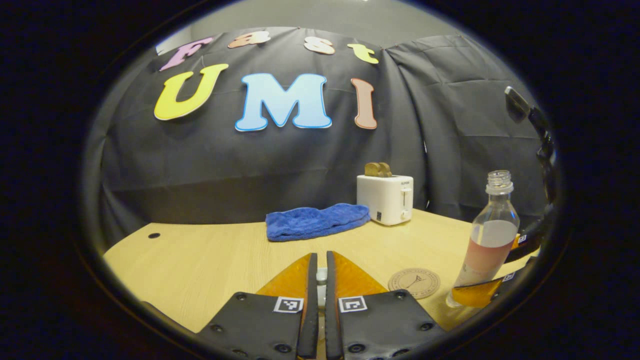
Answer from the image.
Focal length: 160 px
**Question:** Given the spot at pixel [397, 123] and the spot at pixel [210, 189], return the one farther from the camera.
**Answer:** the spot at pixel [397, 123]

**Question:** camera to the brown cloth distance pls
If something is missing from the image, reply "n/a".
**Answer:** n/a

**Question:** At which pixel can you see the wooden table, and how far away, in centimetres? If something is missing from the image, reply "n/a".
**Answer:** [200, 259], 27.2 centimetres

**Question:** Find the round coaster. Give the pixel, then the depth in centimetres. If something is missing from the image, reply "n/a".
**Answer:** [414, 283], 19.5 centimetres

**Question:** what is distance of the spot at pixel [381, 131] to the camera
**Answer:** 78.9 centimetres

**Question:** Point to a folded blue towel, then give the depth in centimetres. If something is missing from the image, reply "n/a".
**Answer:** [316, 221], 53.2 centimetres

